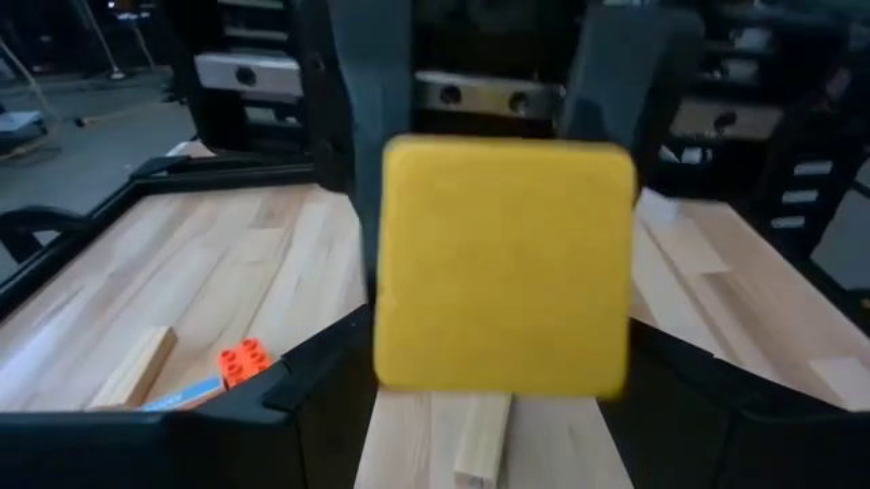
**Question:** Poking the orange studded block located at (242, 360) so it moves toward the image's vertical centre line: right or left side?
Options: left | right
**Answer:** left

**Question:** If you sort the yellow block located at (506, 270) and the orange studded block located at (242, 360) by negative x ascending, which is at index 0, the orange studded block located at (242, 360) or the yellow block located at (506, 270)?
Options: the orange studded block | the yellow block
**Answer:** the yellow block

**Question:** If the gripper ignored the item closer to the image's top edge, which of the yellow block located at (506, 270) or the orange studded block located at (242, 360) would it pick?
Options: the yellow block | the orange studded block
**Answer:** the orange studded block

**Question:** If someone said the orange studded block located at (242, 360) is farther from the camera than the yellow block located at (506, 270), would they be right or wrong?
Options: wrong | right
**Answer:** right

